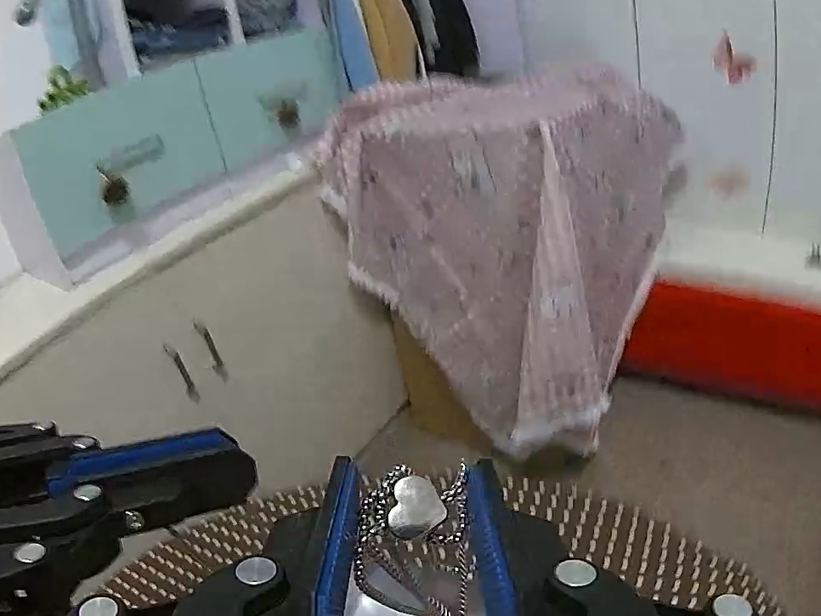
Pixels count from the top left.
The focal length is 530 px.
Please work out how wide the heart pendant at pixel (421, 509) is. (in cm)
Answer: 1.4 centimeters
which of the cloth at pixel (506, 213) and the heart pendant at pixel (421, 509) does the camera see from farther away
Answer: the cloth
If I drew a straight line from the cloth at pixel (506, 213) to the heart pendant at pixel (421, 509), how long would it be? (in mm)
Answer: 832 millimeters
